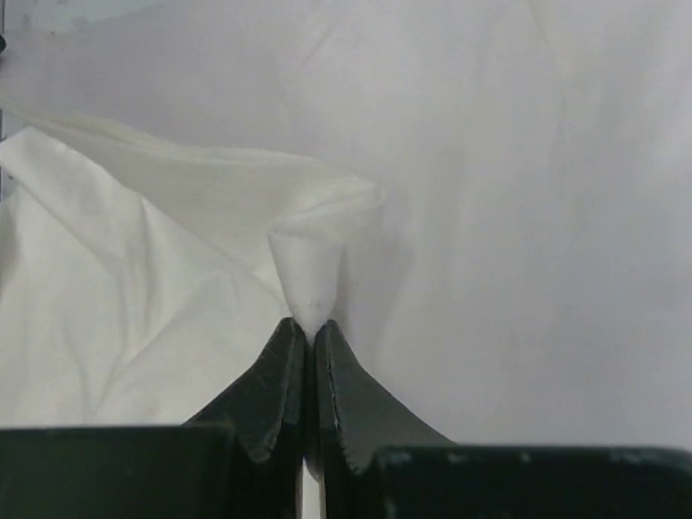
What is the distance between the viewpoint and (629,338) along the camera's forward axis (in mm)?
182

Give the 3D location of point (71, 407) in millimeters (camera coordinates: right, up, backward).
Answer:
(-139, -75, -277)

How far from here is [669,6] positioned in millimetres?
188

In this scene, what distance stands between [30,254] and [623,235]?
0.291 m

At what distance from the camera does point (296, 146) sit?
0.232m

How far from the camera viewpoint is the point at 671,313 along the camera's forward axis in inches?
7.00

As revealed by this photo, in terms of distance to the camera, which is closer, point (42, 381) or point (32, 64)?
point (32, 64)

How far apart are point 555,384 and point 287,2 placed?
19.0cm

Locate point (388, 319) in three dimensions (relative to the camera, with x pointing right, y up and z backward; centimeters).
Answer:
(1.6, -2.2, -21.4)

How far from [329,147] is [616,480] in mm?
207

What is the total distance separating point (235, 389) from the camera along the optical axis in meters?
0.095

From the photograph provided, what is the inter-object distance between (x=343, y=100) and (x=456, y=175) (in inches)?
2.25

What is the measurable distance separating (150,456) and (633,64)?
20.4cm

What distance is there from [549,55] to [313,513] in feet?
0.619

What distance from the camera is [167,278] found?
26.1cm

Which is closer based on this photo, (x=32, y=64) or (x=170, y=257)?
(x=32, y=64)

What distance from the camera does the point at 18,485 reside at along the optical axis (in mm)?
31

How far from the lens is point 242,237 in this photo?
0.181m

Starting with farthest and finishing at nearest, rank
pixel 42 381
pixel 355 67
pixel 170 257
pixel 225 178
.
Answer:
pixel 42 381 → pixel 170 257 → pixel 355 67 → pixel 225 178

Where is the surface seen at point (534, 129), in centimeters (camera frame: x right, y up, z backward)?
(6.5, 4.5, -20.1)

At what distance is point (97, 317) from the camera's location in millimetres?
279

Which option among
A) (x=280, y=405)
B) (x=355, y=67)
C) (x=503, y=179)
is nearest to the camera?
(x=280, y=405)
